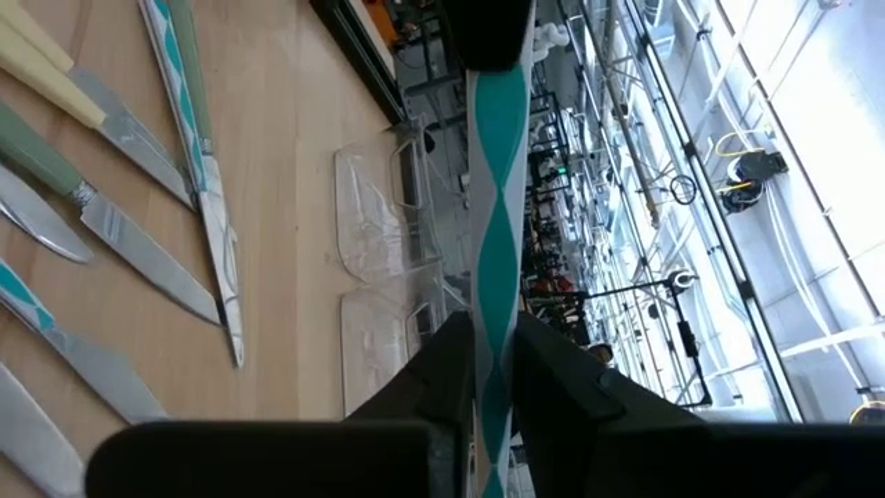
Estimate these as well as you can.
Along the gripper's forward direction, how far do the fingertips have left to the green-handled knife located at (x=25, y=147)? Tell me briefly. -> Approx. 8.1 centimeters.
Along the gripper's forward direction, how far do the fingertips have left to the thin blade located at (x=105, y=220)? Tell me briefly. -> Approx. 10.2 centimeters.
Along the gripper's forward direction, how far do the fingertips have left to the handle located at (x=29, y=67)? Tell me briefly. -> Approx. 10.2 centimeters.
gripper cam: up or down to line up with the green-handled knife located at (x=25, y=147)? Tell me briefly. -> That's a move up.
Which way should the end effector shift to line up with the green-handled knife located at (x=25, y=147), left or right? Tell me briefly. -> Left!
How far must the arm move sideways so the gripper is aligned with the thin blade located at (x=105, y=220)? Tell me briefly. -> About 17.0 centimeters left.
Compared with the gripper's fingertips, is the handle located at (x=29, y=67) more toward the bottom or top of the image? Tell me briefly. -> The handle located at (x=29, y=67) is closer to the top edge than the gripper's fingertips.
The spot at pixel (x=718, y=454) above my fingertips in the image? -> No.
